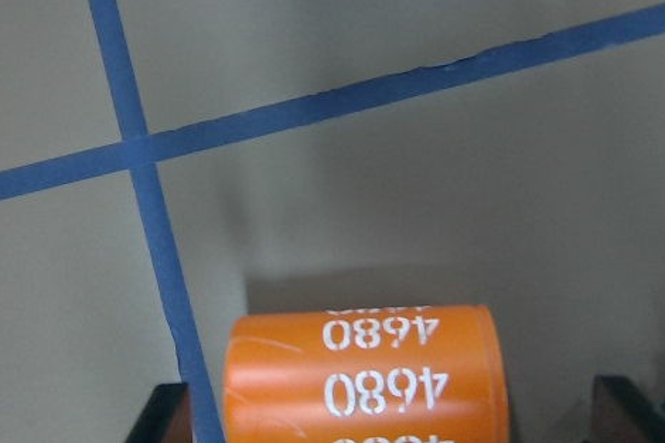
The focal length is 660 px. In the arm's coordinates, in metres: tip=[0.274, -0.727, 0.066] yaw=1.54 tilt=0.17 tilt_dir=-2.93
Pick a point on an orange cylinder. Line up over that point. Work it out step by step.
Orange cylinder: at (367, 387)
Going straight down, the gripper lands at: (383, 366)
Error right in the picture ≈ -0.005 m
Error up in the picture ≈ -0.005 m
Picture right, in the arm's axes = (cos(yaw), sin(yaw)) = (cos(1.54), sin(1.54)) = (0.031, 1.000)
Picture up, in the arm's axes = (-sin(yaw), cos(yaw)) = (-1.000, 0.031)
Move = error right * picture right + error up * picture up = -0.005 * (0.031, 1.000) + (-0.005) * (-1.000, 0.031) = (0.005, -0.005) m
New position = tip + move = (0.274, -0.727) + (0.005, -0.005) = (0.279, -0.732) m
Length of the move = sqrt(0.005^2 + (-0.005)^2) = 0.007 m
Lined up already (within 0.02 m)? 0.007 < 0.02, so yes
